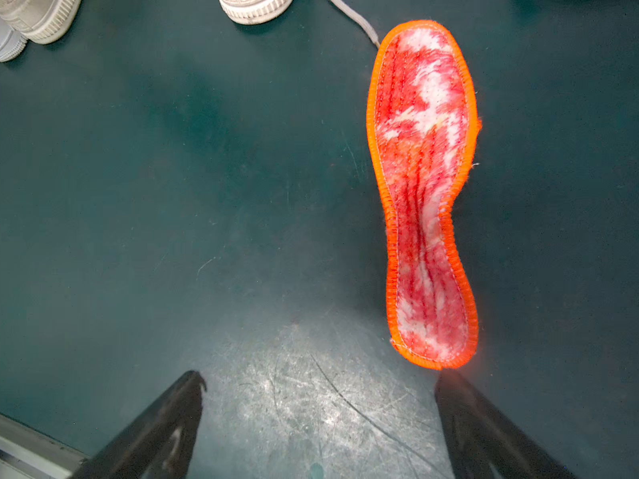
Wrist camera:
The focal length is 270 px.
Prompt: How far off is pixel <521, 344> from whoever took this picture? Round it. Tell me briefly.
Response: The estimated depth of pixel <521, 344> from the camera is 18 cm.

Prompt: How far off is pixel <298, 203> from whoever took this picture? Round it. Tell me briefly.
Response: The range from the camera to pixel <298, 203> is 23 cm.

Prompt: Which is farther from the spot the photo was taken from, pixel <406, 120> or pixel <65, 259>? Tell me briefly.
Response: Comparing pixel <65, 259> and pixel <406, 120>, the more distant object is pixel <65, 259>.

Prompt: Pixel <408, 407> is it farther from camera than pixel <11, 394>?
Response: No.

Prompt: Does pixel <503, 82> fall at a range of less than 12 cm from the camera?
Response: No.

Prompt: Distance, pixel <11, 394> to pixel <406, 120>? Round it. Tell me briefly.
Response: distance from pixel <11, 394> to pixel <406, 120> is roughly 46 cm

